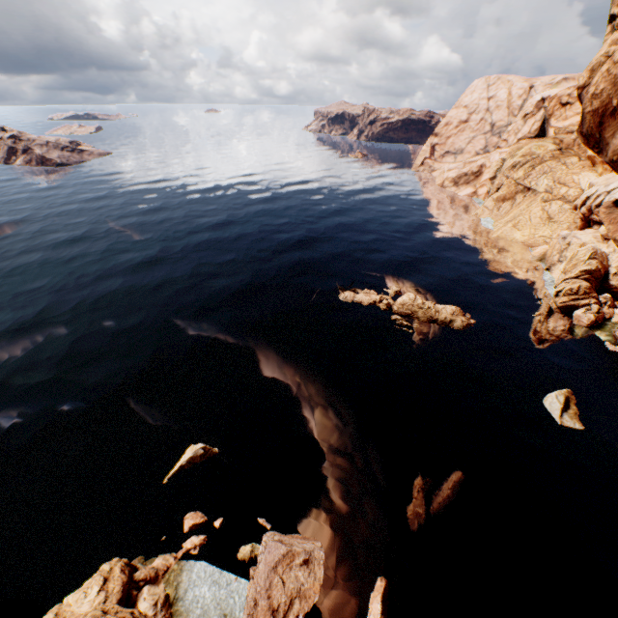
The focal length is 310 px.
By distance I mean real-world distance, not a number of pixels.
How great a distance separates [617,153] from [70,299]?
56278mm

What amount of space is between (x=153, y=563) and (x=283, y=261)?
42028 millimetres

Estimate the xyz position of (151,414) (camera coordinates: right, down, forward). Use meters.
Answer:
(-14.56, 9.75, 28.50)

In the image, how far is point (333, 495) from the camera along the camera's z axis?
23078 millimetres

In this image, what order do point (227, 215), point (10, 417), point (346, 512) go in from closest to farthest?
1. point (346, 512)
2. point (10, 417)
3. point (227, 215)

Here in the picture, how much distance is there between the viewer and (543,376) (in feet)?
108

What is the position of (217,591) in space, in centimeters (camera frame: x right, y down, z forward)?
(-546, 1690, 1848)

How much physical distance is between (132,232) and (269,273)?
33793 mm

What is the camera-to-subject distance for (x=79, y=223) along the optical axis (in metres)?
66.2

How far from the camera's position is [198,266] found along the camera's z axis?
51594 mm

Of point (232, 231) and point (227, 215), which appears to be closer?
point (232, 231)

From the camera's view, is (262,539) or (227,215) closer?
(262,539)

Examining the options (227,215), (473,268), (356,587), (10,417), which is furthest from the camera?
(227,215)

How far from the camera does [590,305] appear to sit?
128 ft

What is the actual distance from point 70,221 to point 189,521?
7156 centimetres

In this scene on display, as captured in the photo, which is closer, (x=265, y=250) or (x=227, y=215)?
(x=265, y=250)

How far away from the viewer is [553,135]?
6812 centimetres

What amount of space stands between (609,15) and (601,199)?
45.5 meters

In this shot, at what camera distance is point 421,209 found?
76.8 metres

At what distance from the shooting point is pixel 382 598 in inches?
714

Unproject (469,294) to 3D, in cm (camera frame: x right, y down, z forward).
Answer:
(2366, -206, 4547)

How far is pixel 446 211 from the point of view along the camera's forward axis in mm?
75188

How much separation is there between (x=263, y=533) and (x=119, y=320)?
3150 centimetres
